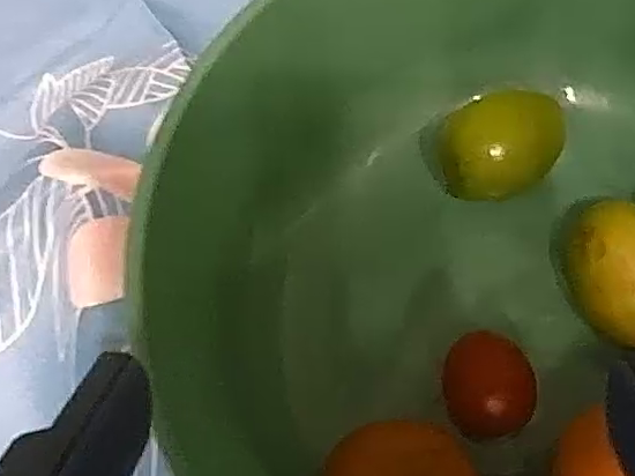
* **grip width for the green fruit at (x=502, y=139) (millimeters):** 41
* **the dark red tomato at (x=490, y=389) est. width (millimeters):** 26
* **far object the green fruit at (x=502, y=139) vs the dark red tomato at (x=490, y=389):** green fruit
